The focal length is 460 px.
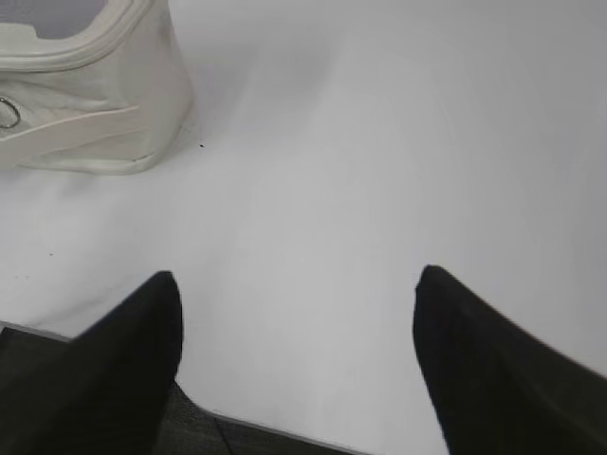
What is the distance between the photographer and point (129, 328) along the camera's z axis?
0.089 metres

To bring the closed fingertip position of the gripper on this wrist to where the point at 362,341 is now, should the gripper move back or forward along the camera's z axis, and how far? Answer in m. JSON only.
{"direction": "forward", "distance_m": 0.210}

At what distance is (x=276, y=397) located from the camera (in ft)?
1.020

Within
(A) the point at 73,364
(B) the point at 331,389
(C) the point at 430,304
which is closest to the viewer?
(A) the point at 73,364

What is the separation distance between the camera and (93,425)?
7.2cm

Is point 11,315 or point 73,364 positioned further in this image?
point 11,315

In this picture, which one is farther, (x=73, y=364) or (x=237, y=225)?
(x=237, y=225)

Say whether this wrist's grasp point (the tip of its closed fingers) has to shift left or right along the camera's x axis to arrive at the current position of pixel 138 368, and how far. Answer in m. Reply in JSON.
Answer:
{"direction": "left", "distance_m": 0.032}

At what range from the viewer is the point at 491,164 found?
16.68 inches

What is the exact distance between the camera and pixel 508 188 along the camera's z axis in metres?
0.408

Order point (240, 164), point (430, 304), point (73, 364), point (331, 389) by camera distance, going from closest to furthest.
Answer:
point (73, 364), point (430, 304), point (331, 389), point (240, 164)

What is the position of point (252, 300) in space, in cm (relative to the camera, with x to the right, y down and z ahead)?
(-4.0, 6.8, 35.2)

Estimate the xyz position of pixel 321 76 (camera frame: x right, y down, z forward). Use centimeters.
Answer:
(1.8, -14.4, 49.9)

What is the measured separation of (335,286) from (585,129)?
0.959 feet

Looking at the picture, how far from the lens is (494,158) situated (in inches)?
16.82

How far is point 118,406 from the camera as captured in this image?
0.082 meters

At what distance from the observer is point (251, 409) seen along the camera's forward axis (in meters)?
0.307

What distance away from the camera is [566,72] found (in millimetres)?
493

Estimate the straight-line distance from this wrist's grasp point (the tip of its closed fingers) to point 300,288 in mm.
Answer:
238

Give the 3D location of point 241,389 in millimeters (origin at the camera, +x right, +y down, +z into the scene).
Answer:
(-43, 120, 315)

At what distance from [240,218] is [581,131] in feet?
1.086

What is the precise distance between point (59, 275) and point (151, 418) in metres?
0.314

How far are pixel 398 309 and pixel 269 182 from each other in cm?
15.9

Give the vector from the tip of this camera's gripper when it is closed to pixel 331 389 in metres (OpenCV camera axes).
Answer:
(0.019, 0.095, 0.192)

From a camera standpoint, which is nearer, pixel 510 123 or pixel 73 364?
pixel 73 364

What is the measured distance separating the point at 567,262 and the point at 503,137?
0.440ft

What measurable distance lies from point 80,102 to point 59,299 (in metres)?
0.148
